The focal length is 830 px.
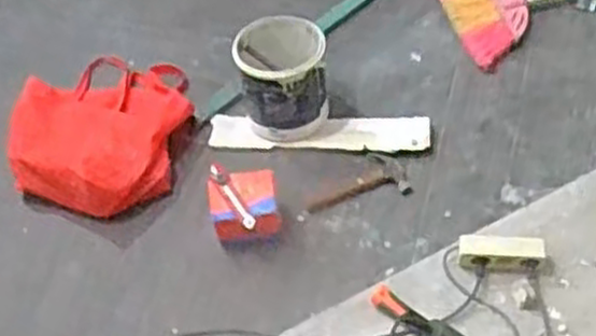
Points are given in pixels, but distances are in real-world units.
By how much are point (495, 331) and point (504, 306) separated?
52 millimetres

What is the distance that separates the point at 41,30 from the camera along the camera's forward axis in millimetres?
2120

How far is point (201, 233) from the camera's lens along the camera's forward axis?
162.8 centimetres

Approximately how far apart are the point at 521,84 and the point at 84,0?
1.139 metres

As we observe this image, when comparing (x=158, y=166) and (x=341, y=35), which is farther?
(x=341, y=35)

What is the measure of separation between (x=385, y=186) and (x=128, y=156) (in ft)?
1.687

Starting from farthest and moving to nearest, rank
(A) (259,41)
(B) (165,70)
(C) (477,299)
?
(B) (165,70), (A) (259,41), (C) (477,299)

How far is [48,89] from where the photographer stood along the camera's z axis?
1.810 m

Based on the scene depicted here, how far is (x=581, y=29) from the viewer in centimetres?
188.1

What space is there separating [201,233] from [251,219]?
135 millimetres

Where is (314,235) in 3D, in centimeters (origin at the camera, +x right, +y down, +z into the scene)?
(3.3, 13.1, 161.3)

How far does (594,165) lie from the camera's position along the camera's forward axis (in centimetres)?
165.3

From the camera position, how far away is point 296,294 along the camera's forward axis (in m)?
1.554

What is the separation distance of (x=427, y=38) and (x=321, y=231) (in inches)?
22.21

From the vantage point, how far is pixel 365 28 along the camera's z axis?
1929 mm

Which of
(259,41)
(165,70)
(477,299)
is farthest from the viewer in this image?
(165,70)

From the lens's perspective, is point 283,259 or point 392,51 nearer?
point 283,259

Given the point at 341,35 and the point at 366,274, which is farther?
the point at 341,35

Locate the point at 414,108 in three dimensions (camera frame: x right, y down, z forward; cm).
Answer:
(25.7, -13.1, 181.8)

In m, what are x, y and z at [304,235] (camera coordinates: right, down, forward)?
(0.014, 0.132, 1.615)

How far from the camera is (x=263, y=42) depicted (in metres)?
1.692

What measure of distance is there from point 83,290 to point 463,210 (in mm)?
792

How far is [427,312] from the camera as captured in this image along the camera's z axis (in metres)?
1.497
